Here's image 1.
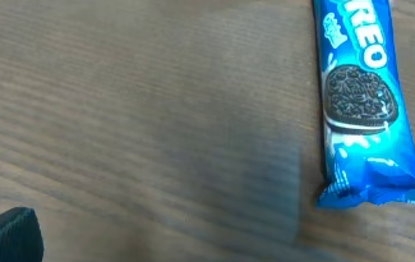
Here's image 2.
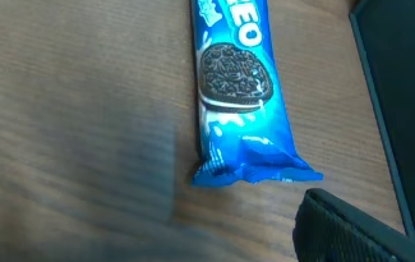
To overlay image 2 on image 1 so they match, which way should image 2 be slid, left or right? Right.
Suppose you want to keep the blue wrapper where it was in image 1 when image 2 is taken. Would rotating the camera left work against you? No.
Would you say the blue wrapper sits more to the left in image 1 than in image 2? No.
